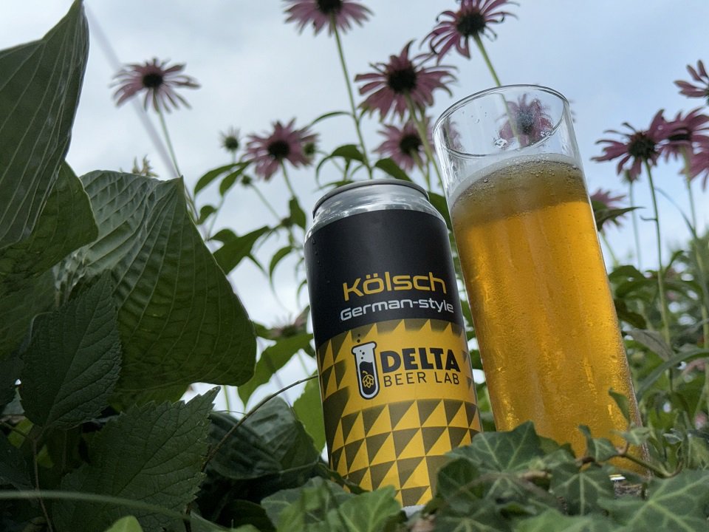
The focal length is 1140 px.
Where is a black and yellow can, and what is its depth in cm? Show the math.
Location: (389, 336)
Opposite edges: (369, 181), (409, 505)
Size in the image = sqrt((409 - 369)**2 + (505 - 181)**2) = 326 px
Physical size ~ 14.8 cm
Depth = focal length * physical size / size in the image = 1140 * 14.8 / 326 = 51.8 cm
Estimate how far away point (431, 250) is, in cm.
54.1
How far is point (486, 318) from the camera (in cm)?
55.7
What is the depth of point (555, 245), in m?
0.554
